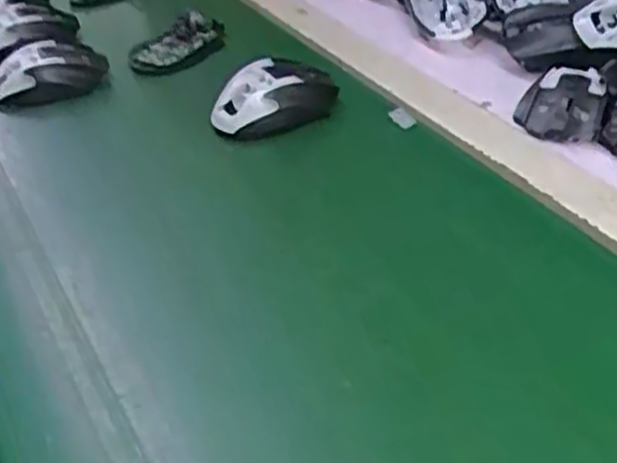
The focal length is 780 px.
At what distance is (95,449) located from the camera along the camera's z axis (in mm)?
424

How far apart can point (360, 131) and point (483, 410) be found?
28.5 cm

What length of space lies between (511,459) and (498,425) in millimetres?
20

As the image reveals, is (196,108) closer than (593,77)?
No

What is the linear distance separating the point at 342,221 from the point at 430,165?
11.1cm

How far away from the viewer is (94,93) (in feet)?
2.466

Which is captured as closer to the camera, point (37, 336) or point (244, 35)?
point (37, 336)

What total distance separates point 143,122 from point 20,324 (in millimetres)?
282

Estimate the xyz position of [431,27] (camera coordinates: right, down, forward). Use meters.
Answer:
(0.127, -0.211, 0.802)

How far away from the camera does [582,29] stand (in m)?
0.686

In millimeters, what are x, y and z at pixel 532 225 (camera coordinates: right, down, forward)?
(160, -5, 558)

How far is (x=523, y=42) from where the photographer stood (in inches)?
29.00

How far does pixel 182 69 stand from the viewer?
2.563 feet

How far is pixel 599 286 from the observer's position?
0.502m

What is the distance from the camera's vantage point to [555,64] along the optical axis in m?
0.692

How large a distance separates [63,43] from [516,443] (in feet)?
1.908

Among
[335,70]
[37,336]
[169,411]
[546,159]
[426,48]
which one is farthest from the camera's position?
[426,48]

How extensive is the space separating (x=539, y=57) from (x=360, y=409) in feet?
1.339

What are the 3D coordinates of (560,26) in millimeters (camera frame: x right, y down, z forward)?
(230, -187, 708)

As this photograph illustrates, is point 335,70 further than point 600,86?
Yes

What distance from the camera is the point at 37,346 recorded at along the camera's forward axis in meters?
0.489

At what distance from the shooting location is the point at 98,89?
29.89 inches

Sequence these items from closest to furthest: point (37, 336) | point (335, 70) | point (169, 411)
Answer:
point (169, 411), point (37, 336), point (335, 70)
